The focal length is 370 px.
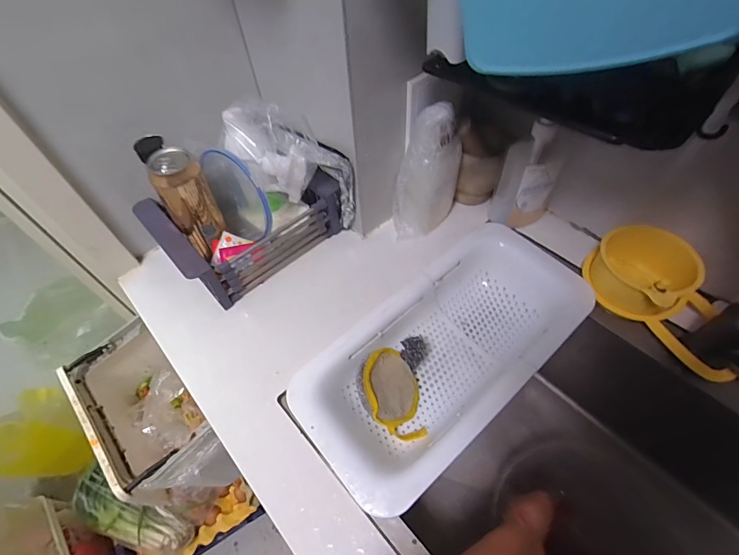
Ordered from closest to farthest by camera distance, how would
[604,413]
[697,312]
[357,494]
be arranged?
[357,494], [697,312], [604,413]

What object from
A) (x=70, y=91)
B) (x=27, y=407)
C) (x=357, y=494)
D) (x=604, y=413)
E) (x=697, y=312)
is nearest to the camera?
(x=357, y=494)

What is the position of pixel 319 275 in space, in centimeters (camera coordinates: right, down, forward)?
(-8.8, -0.4, 65.3)

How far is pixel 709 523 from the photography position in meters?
0.542

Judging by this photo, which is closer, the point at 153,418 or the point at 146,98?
the point at 146,98

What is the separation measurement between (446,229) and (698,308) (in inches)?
14.06

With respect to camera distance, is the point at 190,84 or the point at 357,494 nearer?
the point at 357,494

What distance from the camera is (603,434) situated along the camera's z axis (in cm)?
62.0

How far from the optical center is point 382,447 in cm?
46.4

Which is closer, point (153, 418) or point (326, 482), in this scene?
point (326, 482)

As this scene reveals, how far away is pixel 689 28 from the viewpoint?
22.6 cm

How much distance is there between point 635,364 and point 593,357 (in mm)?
58

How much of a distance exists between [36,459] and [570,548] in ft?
3.662

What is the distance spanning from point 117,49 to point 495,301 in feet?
2.054

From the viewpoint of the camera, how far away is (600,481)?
53.5 cm

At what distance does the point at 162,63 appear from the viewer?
515mm

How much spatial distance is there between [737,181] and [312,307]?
0.531 m

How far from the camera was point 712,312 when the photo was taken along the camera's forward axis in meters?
0.494

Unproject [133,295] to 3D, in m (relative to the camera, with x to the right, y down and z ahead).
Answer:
(-0.359, 0.028, 0.566)

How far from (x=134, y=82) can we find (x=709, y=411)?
34.04 inches

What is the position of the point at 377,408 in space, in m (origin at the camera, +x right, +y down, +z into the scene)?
(0.010, 0.171, 0.486)

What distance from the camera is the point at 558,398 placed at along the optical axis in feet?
2.154

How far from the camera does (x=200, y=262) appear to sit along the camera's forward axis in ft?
1.587
